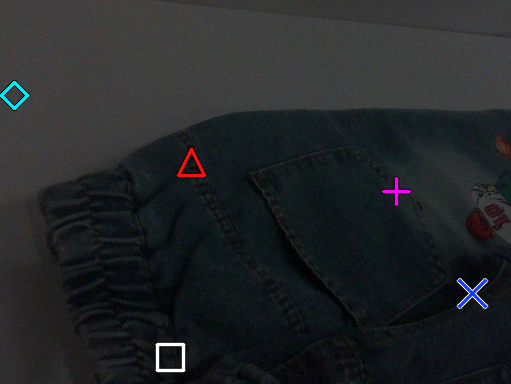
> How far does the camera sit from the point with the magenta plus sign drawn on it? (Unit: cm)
Roughly 36.7 centimetres.
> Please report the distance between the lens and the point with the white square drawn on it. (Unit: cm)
Roughly 22.1 centimetres.
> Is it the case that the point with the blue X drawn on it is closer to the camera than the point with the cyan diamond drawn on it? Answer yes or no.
No.
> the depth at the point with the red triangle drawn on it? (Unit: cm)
Roughly 28.2 centimetres.
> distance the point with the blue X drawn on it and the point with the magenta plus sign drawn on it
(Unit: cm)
Roughly 8.8 centimetres.
